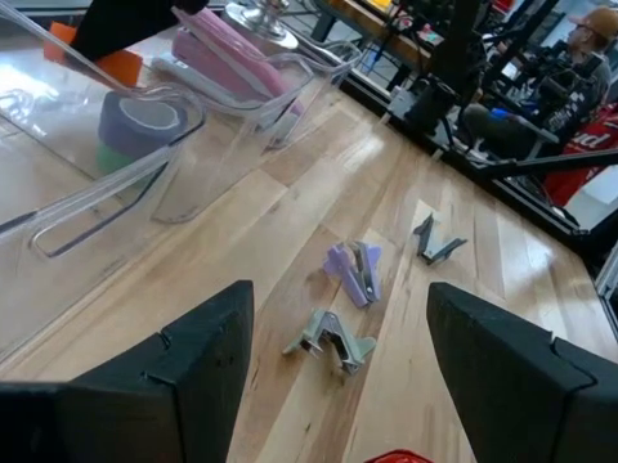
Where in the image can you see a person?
(591, 58)

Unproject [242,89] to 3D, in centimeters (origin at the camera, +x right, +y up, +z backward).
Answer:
(-7.1, 15.3, -44.7)

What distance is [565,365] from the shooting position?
64mm

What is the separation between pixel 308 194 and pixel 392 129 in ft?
1.161

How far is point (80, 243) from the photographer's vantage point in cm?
25.3

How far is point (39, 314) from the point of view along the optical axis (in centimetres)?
21.1

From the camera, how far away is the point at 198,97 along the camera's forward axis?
0.463m

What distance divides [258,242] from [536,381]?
280mm

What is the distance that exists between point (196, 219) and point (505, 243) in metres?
0.457

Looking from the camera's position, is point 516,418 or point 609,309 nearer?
point 516,418

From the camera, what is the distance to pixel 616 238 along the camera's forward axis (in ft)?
2.286

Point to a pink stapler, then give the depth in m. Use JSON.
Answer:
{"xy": [232, 64], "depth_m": 0.433}

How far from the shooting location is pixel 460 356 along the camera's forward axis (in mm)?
89

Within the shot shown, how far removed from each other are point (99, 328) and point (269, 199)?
0.197 m

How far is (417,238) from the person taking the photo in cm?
46.9

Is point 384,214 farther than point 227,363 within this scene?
Yes

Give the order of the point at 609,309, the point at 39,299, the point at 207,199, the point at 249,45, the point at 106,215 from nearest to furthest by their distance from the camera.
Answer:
the point at 39,299
the point at 106,215
the point at 207,199
the point at 249,45
the point at 609,309

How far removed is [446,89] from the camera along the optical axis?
0.675m

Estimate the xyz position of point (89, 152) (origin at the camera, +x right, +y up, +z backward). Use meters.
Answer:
(-0.166, 0.060, -0.312)
